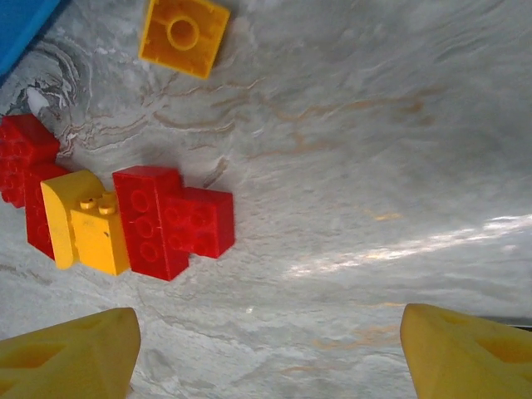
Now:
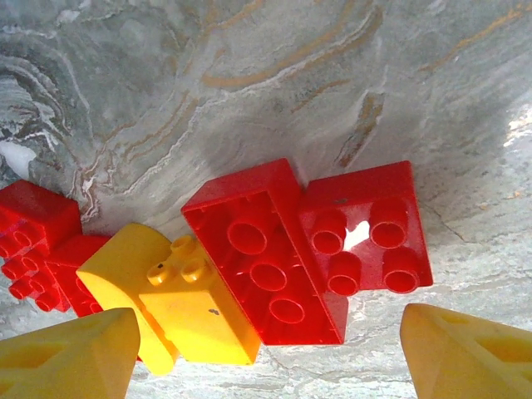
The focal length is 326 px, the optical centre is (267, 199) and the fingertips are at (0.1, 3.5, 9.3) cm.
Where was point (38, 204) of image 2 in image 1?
[35, 134]
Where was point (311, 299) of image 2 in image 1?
[161, 248]
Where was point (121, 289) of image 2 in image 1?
[62, 203]
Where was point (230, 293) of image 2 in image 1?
[121, 230]
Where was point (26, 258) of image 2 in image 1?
[11, 162]
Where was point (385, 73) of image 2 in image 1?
[231, 151]
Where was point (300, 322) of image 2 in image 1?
[153, 261]
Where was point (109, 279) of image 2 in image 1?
[58, 194]
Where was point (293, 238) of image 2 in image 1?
[160, 209]
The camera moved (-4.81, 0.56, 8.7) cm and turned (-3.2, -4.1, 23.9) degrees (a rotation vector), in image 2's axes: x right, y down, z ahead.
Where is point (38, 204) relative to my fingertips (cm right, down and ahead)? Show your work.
Match in image 1: (35, 134)
Lens distortion: small
With the camera's turn undone = (35, 134) rotated by (3.2, 4.1, -23.9) degrees = (57, 210)
Parallax in x = 57 - 38 = 19 px
Pixels from centre = 57 - 267 = -210 px
Depth = (focal length × move right - pixels from centre × move ahead) / parallax = (326 × (-4.81) - (-210) × 8.7) / 19 = (-1568.06 - (-1827)) / 19 = 258.94 / 19 = 13.6 cm
Right of the camera = (x - centre x) × depth / focal length = (38 - 267) × 13.6 / 326 = -9.6 cm
Down from the camera = (y - centre y) × depth / focal length = (204 - 199) × 13.6 / 326 = 0.2 cm
From the fingertips = (right, down, depth) - fingertips = (-9.6, 0.2, 13.6) - (0.1, 3.5, 9.3) = (-9.7, -3.3, 4.3) cm
If I closed now, would that point be between the fingertips? no
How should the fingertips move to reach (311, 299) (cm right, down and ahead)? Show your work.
Match in image 1: (161, 248)
Lens distortion: small
With the camera's turn undone = (161, 248) rotated by (3.2, 4.1, -23.9) degrees = (211, 262)
Parallax in x = 211 - 311 = -100 px
Pixels from centre = 211 - 267 = -56 px
Depth = (focal length × move right - pixels from centre × move ahead) / parallax = (326 × (-4.81) - (-56) × 8.7) / (-100) = (-1568.06 - (-487.2)) / (-100) = -1080.86 / (-100) = 10.8 cm
Right of the camera = (x - centre x) × depth / focal length = (311 - 267) × 10.8 / 326 = 1.5 cm
Down from the camera = (y - centre y) × depth / focal length = (299 - 199) × 10.8 / 326 = 3.3 cm
From the fingertips = (right, down, depth) - fingertips = (1.5, 3.3, 10.8) - (0.1, 3.5, 9.3) = (1.4, -0.2, 1.5) cm
If I closed now, would that point be between the fingertips? maybe
